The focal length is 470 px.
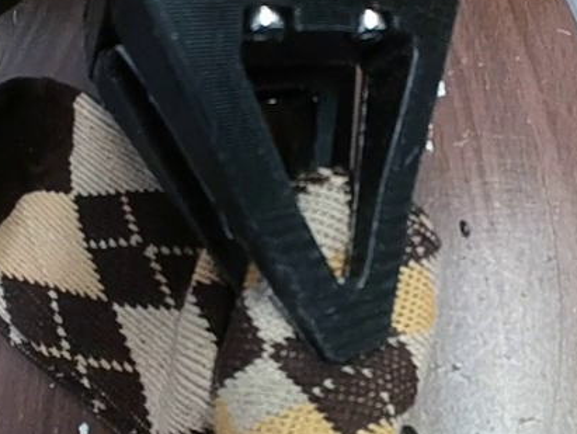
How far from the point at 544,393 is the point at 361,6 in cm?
10.2

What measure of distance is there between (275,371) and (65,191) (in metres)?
0.090

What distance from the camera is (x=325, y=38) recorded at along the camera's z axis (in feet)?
0.250

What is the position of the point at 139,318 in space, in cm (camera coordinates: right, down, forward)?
(-3.9, 2.6, 11.7)

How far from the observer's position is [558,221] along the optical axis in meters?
0.124

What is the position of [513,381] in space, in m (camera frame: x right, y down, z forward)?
(0.057, 0.042, 0.106)

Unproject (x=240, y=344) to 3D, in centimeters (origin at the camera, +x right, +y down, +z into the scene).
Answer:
(-0.9, 2.3, 8.5)

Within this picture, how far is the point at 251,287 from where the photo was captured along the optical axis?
8.9 centimetres

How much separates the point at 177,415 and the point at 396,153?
7.4 centimetres

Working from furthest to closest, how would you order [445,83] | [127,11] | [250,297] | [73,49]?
[73,49] → [445,83] → [250,297] → [127,11]

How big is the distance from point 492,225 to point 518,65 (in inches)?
2.70

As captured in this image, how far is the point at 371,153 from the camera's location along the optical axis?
87 mm

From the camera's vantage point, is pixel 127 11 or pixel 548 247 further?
pixel 548 247

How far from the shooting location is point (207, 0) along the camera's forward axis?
2.48 inches

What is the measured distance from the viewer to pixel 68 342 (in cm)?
11.5

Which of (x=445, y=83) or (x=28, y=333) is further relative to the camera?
(x=445, y=83)

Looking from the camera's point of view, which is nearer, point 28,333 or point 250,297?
point 250,297

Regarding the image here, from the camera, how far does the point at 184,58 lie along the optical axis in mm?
64

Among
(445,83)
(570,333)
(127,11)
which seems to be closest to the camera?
(127,11)

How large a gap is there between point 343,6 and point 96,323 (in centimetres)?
9.8

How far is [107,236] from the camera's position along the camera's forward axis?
12.6 centimetres

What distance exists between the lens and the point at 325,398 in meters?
0.077

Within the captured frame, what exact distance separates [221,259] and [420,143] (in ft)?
0.150
